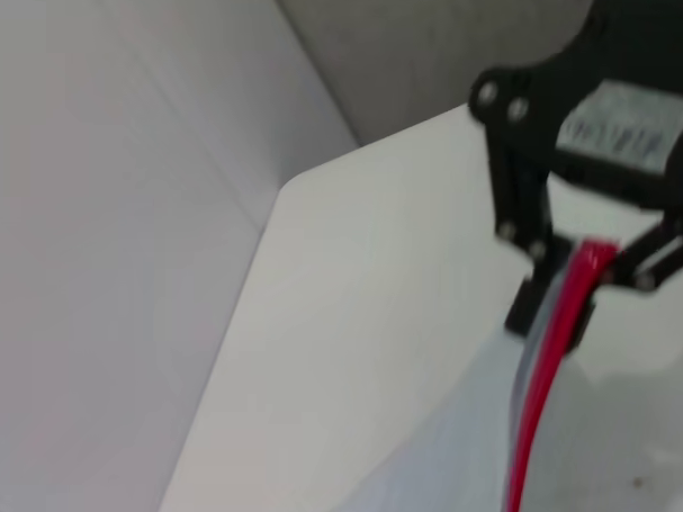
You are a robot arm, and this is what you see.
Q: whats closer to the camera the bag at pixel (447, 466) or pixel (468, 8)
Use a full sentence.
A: Between the bag at pixel (447, 466) and pixel (468, 8), the one that comes first in depth is the bag at pixel (447, 466).
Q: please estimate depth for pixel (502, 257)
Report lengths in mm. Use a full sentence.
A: The depth of pixel (502, 257) is 480 millimeters.
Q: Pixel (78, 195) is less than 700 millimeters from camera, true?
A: yes
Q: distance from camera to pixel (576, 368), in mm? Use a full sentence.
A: The distance between the camera and pixel (576, 368) comes out to 383 millimeters.
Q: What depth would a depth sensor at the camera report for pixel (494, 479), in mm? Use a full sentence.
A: In camera coordinates, pixel (494, 479) has a depth of 359 millimeters.
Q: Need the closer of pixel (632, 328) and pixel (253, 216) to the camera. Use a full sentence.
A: Measured from the camera, the closer of pixel (632, 328) and pixel (253, 216) is pixel (632, 328).
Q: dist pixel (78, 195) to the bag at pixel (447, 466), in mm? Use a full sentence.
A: A string stretched from pixel (78, 195) to the bag at pixel (447, 466) would measure 312 millimeters.
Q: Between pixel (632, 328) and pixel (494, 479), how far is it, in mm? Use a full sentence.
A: The distance from pixel (494, 479) to pixel (632, 328) is 114 millimeters.
